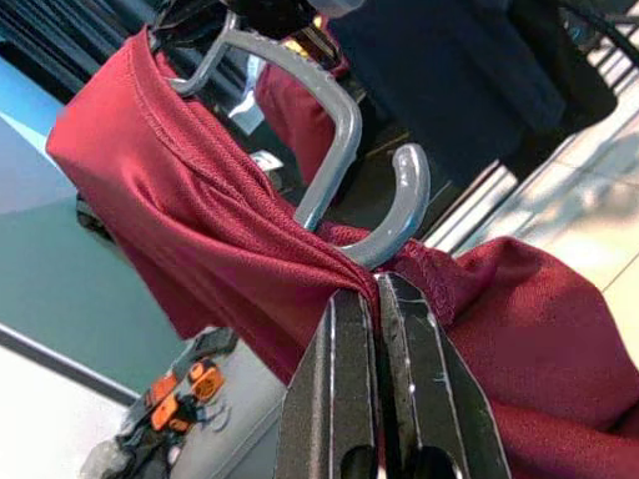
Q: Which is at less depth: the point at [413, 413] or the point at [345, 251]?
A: The point at [413, 413]
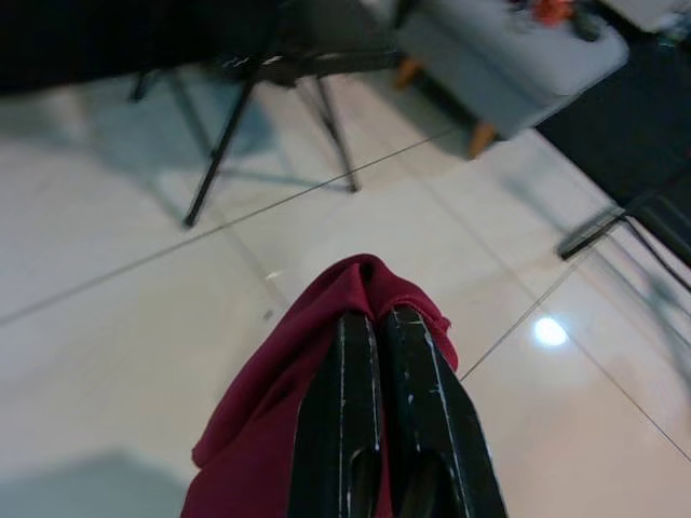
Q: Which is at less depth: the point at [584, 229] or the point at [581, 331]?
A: The point at [581, 331]
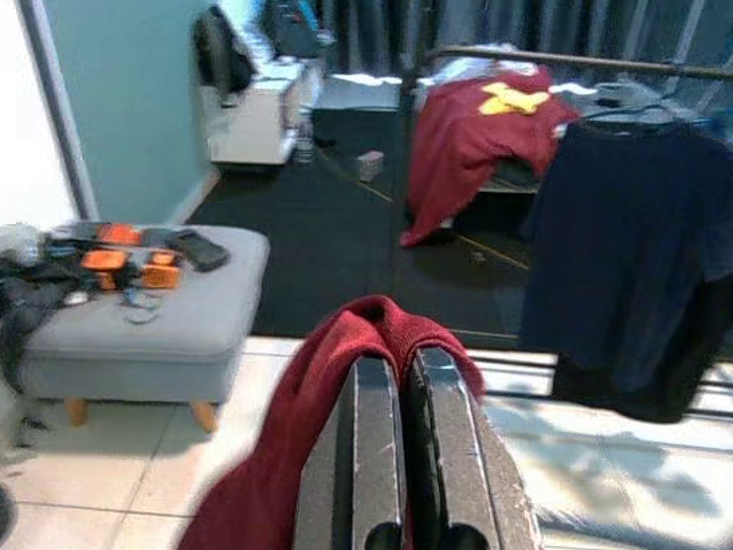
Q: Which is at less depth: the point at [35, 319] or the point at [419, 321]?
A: The point at [419, 321]
